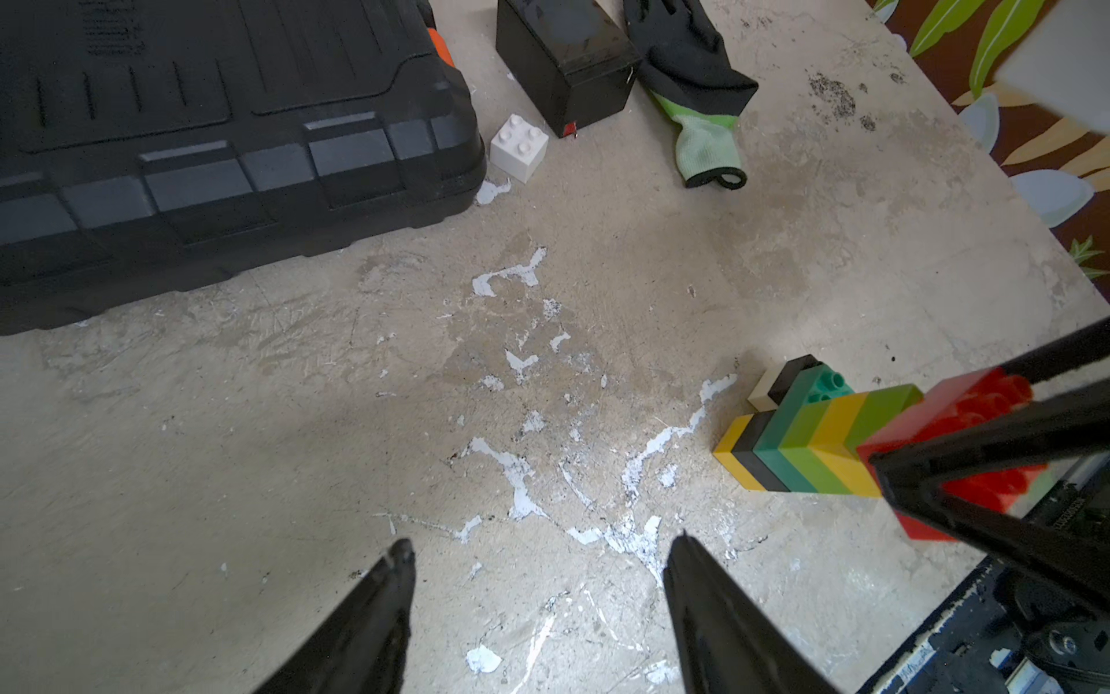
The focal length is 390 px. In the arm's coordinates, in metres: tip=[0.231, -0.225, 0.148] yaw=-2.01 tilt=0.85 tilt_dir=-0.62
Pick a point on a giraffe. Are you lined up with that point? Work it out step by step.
Giraffe: pixel (805, 444)
Spot straight below the gripper: (504, 525)
Error right in the image ≈ 0.142 m
Error up in the image ≈ 0.037 m
Image right, in the arm's axes = (cos(yaw), sin(yaw)) = (cos(-2.01), sin(-2.01)) = (-0.425, -0.905)
Image up, in the arm's axes = (-sin(yaw), cos(yaw)) = (0.905, -0.425)
Move = error right * image right + error up * image up = 0.142 * (-0.425, -0.905) + 0.037 * (0.905, -0.425) = (-0.027, -0.144) m
Goal = tip + move = (0.231, -0.225) + (-0.027, -0.144) = (0.204, -0.369) m
Distance to move = sqrt((-0.027)^2 + (-0.144)^2) = 0.147 m
Lined up (within 0.02 m)? 0.147 >= 0.02, so no
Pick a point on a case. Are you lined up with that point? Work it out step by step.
Case: pixel (211, 149)
Spot straight below the gripper: (504, 525)
Error right in the image ≈ -0.144 m
Error up in the image ≈ 0.151 m
Image right, in the arm's axes = (cos(yaw), sin(yaw)) = (cos(-2.01), sin(-2.01)) = (-0.425, -0.905)
Image up, in the arm's axes = (-sin(yaw), cos(yaw)) = (0.905, -0.425)
Move = error right * image right + error up * image up = -0.144 * (-0.425, -0.905) + 0.151 * (0.905, -0.425) = (0.198, 0.066) m
Goal = tip + move = (0.231, -0.225) + (0.198, 0.066) = (0.429, -0.159) m
Distance to move = sqrt(0.198^2 + 0.066^2) = 0.209 m
Lined up (within 0.02 m)? 0.209 >= 0.02, so no
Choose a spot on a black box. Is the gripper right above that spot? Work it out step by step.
Black box: pixel (565, 60)
Spot straight below the gripper: (504, 525)
Error right in the image ≈ 0.028 m
Error up in the image ≈ 0.286 m
Image right, in the arm's axes = (cos(yaw), sin(yaw)) = (cos(-2.01), sin(-2.01)) = (-0.425, -0.905)
Image up, in the arm's axes = (-sin(yaw), cos(yaw)) = (0.905, -0.425)
Move = error right * image right + error up * image up = 0.028 * (-0.425, -0.905) + 0.286 * (0.905, -0.425) = (0.247, -0.147) m
Goal = tip + move = (0.231, -0.225) + (0.247, -0.147) = (0.478, -0.372) m
Distance to move = sqrt(0.247^2 + (-0.147)^2) = 0.287 m
Lined up (within 0.02 m)? 0.287 >= 0.02, so no
